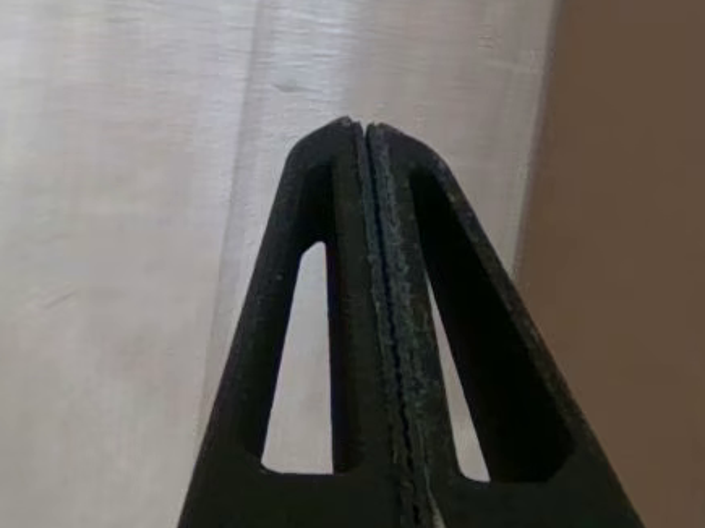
Can you tell me whether point (26, 327) or point (530, 170) is closer to the camera? Format: JSON -> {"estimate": "point (26, 327)"}
camera to point (537, 122) distance pls
Measure in centimetres. Format: JSON -> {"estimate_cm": 27}
Say the depth of point (405, 99). Measure in centimetres. Format: JSON -> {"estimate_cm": 26}
please estimate depth for point (64, 143)
Measure in centimetres. Format: JSON -> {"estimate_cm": 23}
What is the true 3D distance from point (26, 327) to point (530, 170)? Measure in centimetres. Format: JSON -> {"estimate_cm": 13}
is point (675, 263) closer than 40 cm to the camera
Format: JSON -> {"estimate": true}
